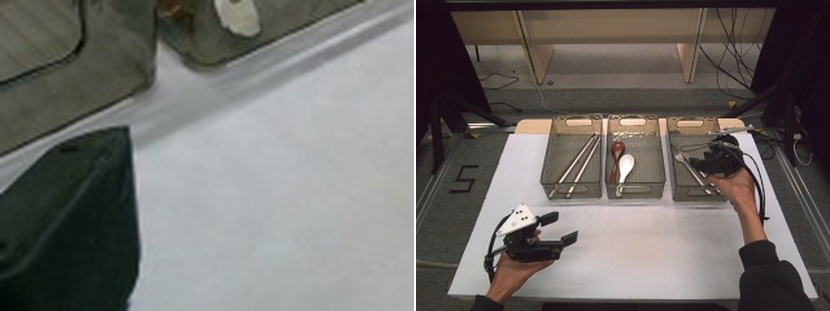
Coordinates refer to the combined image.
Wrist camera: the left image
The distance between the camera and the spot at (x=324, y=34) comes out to 30.0 cm.
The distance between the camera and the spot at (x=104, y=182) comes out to 9.0 cm.
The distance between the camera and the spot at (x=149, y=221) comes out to 22.2 cm.
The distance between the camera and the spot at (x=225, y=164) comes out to 24.1 cm.
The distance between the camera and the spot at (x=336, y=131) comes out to 25.6 cm.
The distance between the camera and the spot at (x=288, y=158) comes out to 24.4 cm.
